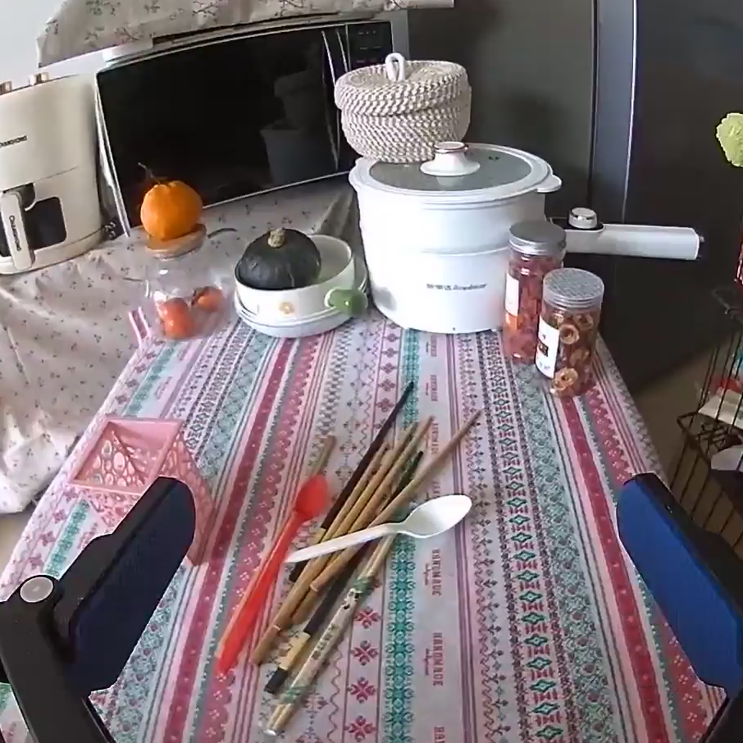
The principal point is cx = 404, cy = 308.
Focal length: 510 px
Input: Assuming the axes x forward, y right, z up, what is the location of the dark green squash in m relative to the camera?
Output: 0.571, -0.150, 0.088
